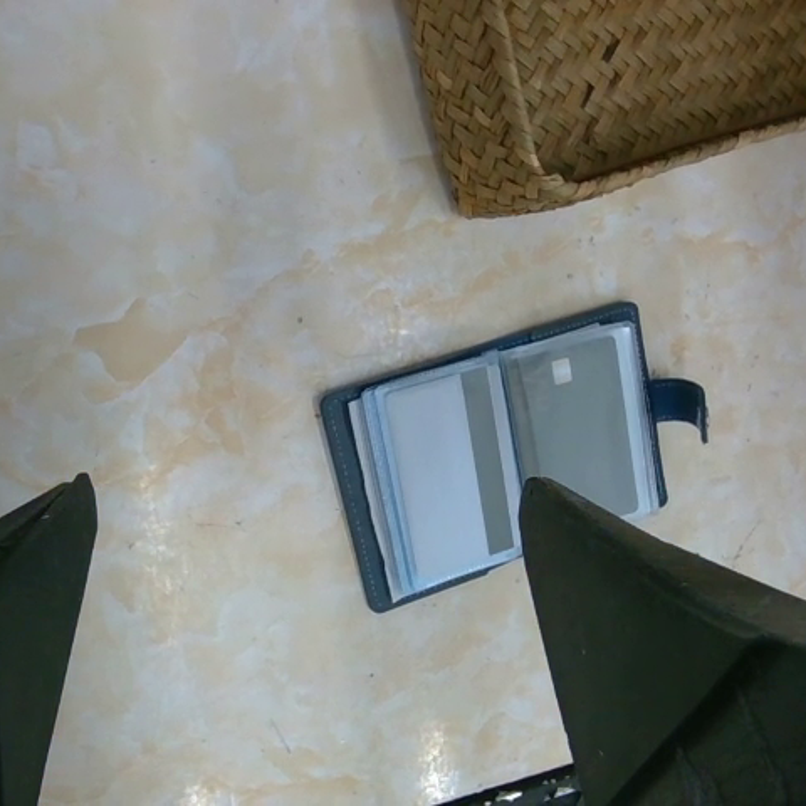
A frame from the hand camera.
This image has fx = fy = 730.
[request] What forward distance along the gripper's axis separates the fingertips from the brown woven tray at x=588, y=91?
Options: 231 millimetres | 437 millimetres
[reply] 231 millimetres
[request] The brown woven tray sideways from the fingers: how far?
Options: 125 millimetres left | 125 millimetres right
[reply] 125 millimetres right
